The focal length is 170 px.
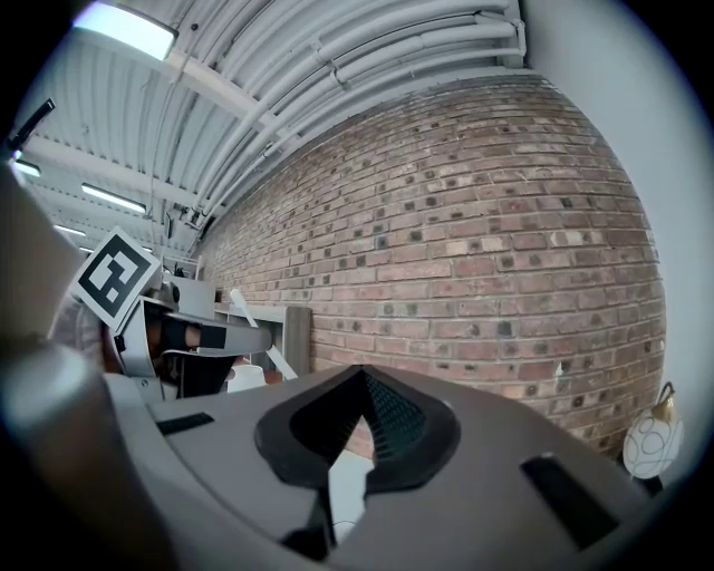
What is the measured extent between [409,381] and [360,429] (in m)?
0.629

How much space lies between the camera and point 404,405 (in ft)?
0.218

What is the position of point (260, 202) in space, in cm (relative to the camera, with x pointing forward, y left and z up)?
(119.6, 83.2, 69.3)

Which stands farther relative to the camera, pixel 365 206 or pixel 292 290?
pixel 292 290

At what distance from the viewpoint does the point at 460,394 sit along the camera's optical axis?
0.066 m

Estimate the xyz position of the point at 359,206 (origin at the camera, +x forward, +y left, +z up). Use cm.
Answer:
(65.5, 0.6, 32.5)

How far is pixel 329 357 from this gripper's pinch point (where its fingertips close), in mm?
567

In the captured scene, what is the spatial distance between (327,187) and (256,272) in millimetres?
699

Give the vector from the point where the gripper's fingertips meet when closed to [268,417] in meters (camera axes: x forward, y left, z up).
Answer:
(-0.057, 0.028, 0.004)

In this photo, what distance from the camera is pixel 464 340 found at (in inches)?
16.07

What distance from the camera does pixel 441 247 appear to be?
476mm

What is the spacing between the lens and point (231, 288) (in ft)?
3.986

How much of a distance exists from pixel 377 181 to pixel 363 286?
1.442 feet

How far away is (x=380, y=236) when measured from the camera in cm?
58.5

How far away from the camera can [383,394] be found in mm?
81

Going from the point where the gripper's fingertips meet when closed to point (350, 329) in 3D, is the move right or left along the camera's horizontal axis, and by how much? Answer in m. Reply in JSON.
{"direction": "left", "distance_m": 0.030}

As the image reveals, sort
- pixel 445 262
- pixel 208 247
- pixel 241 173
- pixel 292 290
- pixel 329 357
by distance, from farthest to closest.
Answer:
pixel 208 247 → pixel 241 173 → pixel 292 290 → pixel 329 357 → pixel 445 262

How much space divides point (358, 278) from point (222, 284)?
1527 mm

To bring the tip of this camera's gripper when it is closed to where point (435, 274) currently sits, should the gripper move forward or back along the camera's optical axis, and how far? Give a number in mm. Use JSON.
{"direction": "forward", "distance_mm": 367}

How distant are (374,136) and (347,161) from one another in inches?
7.44

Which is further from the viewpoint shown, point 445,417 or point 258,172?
point 258,172

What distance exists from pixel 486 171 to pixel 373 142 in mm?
555

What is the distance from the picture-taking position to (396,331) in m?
0.506

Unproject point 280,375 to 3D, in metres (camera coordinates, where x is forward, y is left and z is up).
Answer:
(0.695, 0.377, -0.416)

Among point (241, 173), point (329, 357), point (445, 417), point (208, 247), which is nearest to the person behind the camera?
point (445, 417)

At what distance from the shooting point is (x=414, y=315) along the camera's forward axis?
19.18 inches
